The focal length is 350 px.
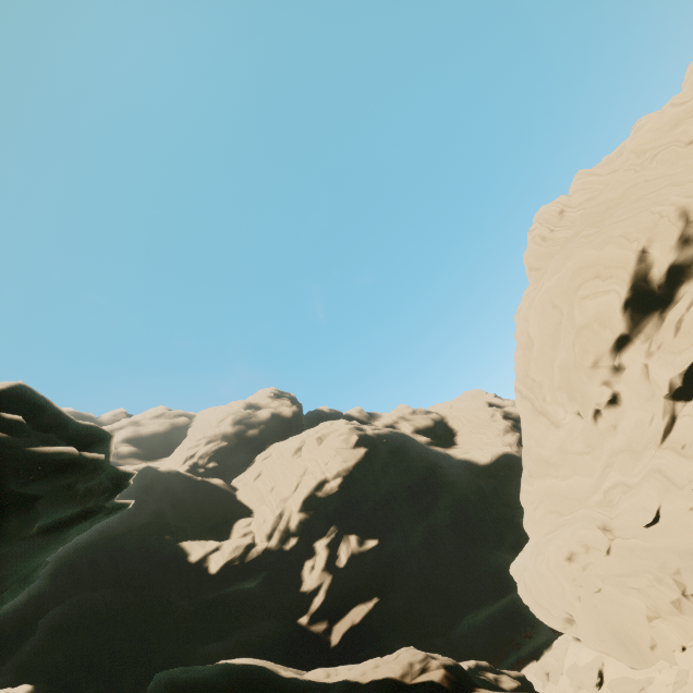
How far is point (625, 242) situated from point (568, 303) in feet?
16.6

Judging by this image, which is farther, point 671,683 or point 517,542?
point 517,542

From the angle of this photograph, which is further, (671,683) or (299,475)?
(299,475)

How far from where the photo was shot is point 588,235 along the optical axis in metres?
27.3

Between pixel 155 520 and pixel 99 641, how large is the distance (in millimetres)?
20521

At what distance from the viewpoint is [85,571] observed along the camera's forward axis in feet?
137

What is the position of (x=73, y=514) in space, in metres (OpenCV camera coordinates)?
(-6.77, 4.19, 8.64)

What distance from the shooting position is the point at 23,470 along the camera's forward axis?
6370mm

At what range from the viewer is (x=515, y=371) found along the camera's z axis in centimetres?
3096

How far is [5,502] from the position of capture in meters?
6.19

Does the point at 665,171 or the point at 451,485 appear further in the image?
the point at 451,485

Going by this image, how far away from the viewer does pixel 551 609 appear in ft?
82.8

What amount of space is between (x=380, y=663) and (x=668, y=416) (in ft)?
68.1

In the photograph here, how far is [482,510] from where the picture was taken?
2340 inches

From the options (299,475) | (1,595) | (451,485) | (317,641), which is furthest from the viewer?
(451,485)

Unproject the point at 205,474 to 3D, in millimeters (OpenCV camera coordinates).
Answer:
(-24763, 22513, 61089)

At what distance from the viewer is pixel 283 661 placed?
34.1m

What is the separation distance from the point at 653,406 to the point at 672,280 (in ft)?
26.5

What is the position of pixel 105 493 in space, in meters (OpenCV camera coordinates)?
(-7.18, 4.37, 10.36)

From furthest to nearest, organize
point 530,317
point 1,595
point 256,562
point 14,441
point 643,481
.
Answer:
point 256,562 → point 530,317 → point 643,481 → point 1,595 → point 14,441

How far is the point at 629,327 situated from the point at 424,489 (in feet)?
142

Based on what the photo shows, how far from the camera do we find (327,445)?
5773cm

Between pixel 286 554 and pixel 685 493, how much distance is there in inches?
1666
